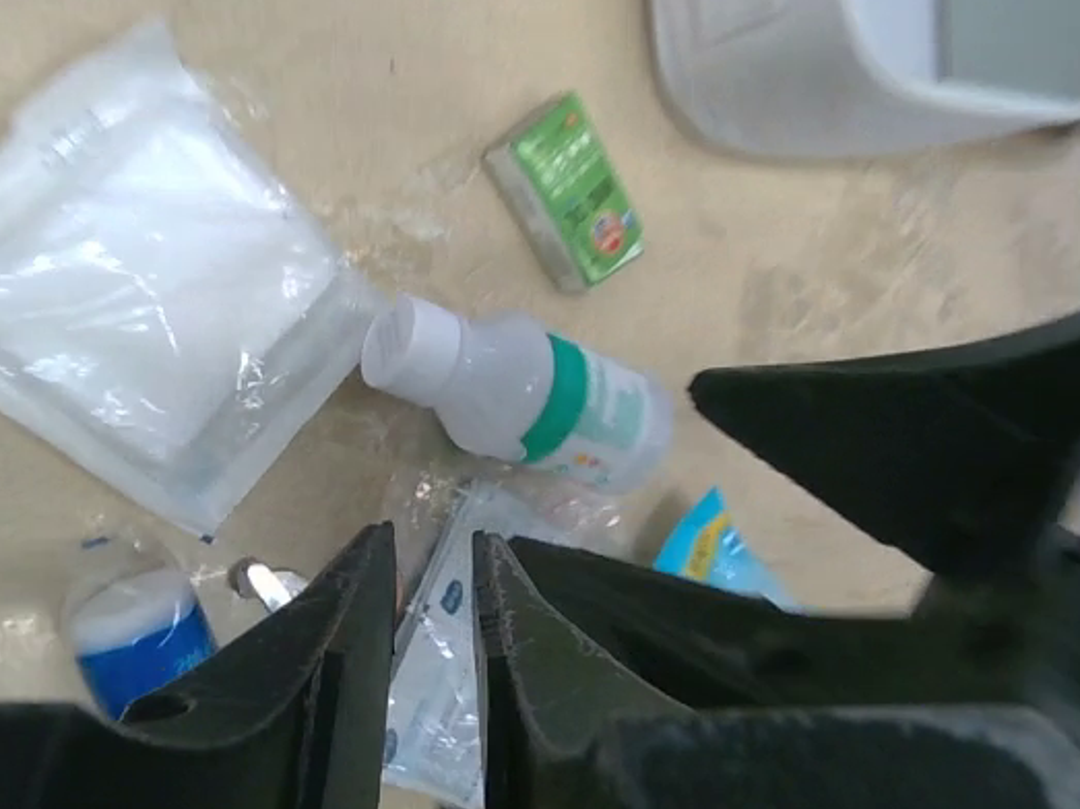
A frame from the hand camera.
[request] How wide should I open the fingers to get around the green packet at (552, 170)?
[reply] Approximately 0.039 meters.
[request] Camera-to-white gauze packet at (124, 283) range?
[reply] Looks like 0.196 meters.
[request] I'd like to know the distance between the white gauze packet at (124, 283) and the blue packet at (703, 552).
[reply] Roughly 0.238 meters in a straight line.
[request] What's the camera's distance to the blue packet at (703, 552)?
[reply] The camera is 0.326 meters from the blue packet at (703, 552).
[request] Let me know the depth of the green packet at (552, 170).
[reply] That's 0.268 meters.
